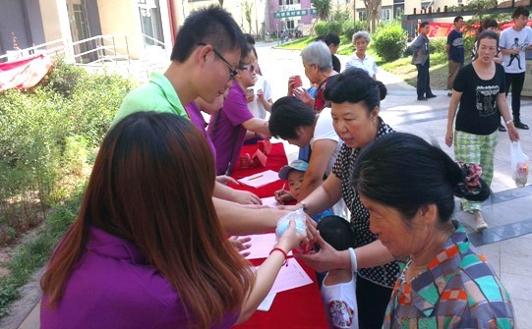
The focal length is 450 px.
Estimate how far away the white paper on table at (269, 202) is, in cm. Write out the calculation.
Opposite edges: (261, 202), (277, 202)
Physical size ≈ 8.9 cm
Size in pixels = 277 - 261 = 16 px
Distance from the camera = focal length × physical size / size in pixels = 450 × 8.9 / 16 = 250.3 cm
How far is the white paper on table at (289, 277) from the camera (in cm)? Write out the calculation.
Opposite edges: (270, 291), (312, 280)
Physical size ≈ 16.9 cm
Size in pixels = √((312 - 270)² + (291 - 280)²) = 43 px
Distance from the camera = focal length × physical size / size in pixels = 450 × 16.9 / 43 = 176.9 cm
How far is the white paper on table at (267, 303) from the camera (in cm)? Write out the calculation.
Opposite edges: (274, 292), (261, 311)
Physical size ≈ 8.2 cm
Size in pixels = √((274 - 261)² + (311 - 292)²) = 23 px
Distance from the camera = focal length × physical size / size in pixels = 450 × 8.2 / 23 = 160.4 cm
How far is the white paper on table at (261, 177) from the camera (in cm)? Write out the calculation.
Opposite edges: (242, 184), (278, 173)
Physical size ≈ 25.9 cm
Size in pixels = √((278 - 242)² + (184 - 173)²) = 38 px
Distance from the camera = focal length × physical size / size in pixels = 450 × 25.9 / 38 = 306.7 cm
